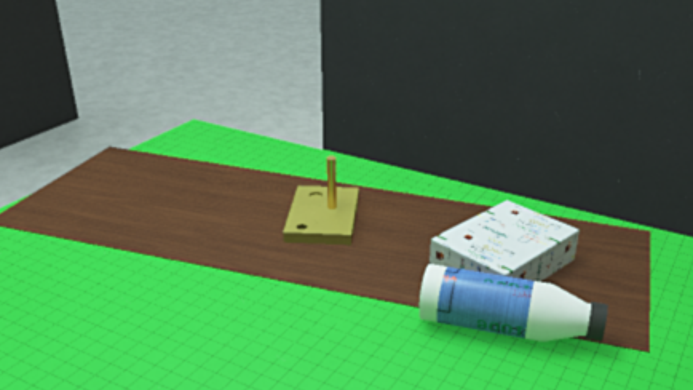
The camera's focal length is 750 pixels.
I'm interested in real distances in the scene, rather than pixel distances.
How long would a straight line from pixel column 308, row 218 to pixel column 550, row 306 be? approx. 28.4 cm
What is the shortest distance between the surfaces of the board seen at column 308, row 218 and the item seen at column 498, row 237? approx. 8.7 cm
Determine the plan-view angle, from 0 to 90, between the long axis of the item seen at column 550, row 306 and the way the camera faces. approx. 72°
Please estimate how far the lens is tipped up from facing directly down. approx. 64°
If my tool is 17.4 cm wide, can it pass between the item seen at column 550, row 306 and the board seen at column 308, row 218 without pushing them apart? no
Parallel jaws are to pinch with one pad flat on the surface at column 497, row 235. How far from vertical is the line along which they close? approx. 0°
